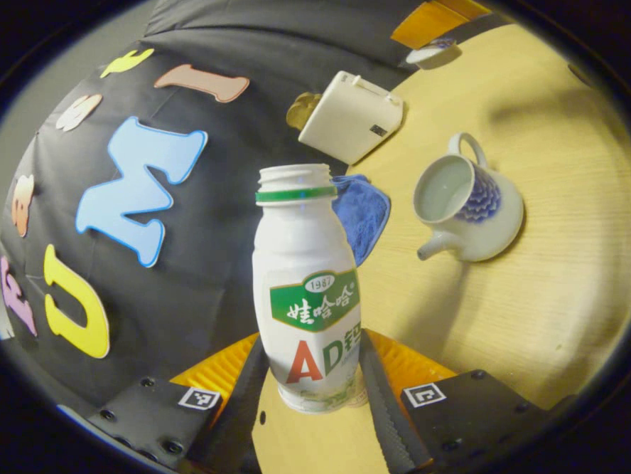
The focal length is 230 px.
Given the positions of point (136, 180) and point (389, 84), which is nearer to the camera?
point (136, 180)

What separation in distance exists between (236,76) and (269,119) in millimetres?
200

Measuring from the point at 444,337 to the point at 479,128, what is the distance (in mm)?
298

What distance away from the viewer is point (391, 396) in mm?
63

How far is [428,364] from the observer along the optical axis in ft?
0.269

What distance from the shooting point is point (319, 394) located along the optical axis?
0.332 feet

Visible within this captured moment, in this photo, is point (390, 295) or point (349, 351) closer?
point (349, 351)

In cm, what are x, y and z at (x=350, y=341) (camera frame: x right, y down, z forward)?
(1.8, 6.1, 10.2)

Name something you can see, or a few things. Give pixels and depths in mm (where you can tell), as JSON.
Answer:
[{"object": "teapot", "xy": [469, 208]}, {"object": "bottle", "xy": [306, 290], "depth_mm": 86}]

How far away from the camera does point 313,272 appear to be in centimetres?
8.6

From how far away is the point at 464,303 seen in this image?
177mm

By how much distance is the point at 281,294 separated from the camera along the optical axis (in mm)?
87

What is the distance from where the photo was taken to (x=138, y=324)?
381mm

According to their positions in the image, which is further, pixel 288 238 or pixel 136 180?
pixel 136 180

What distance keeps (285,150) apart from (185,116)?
273 millimetres

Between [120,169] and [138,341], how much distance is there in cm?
48.7

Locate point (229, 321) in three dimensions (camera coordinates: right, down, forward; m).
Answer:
(-0.200, 0.225, 0.463)

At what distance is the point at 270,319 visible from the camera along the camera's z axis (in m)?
0.092
